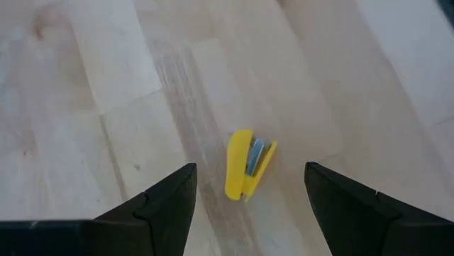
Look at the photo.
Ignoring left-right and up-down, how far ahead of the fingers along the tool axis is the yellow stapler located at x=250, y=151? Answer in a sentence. The gripper's remaining advance to be level with the yellow stapler located at x=250, y=151 is 0.7 inches.
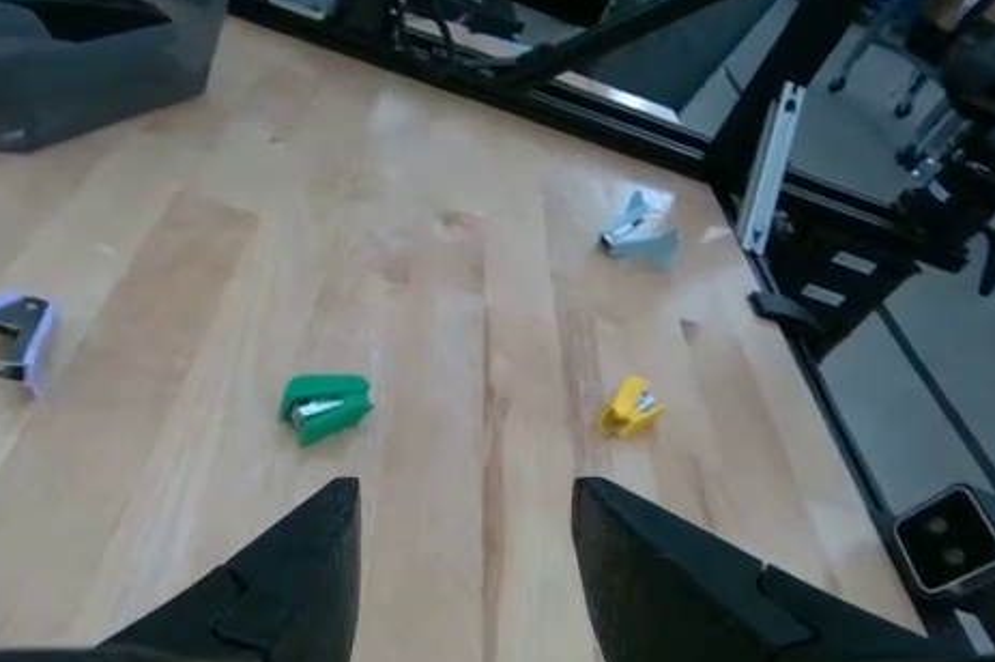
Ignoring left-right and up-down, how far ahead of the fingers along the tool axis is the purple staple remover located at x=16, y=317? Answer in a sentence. The gripper's remaining advance to be level with the purple staple remover located at x=16, y=317 is 7.0 inches.
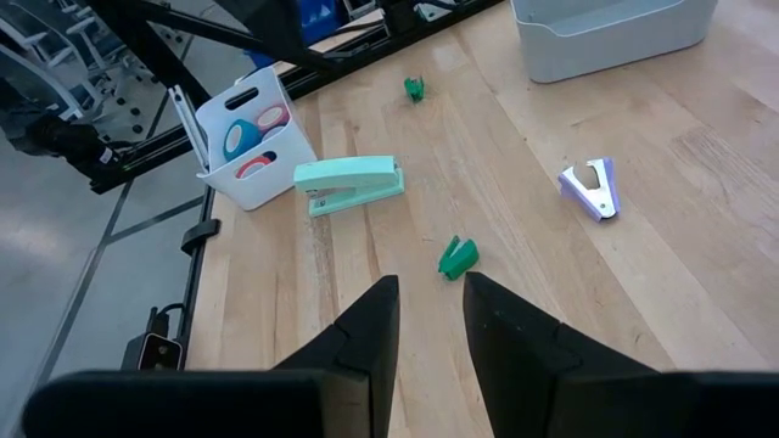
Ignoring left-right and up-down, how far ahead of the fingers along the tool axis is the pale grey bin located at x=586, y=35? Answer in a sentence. The gripper's remaining advance to be level with the pale grey bin located at x=586, y=35 is 13.8 inches.
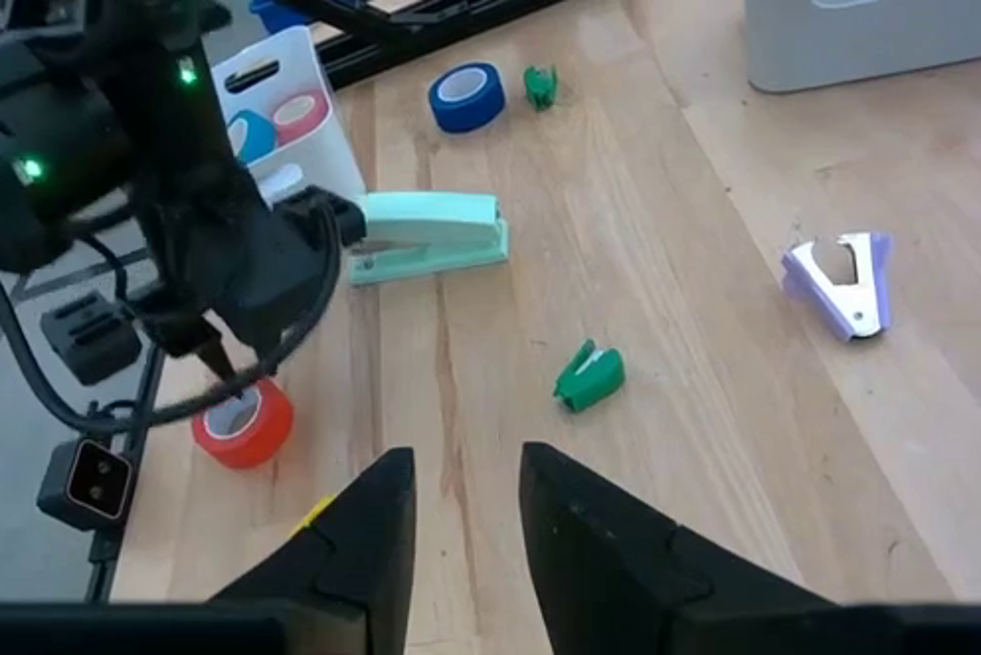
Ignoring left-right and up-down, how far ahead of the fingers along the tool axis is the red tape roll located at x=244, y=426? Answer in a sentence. The gripper's remaining advance to be level with the red tape roll located at x=244, y=426 is 10.4 inches.
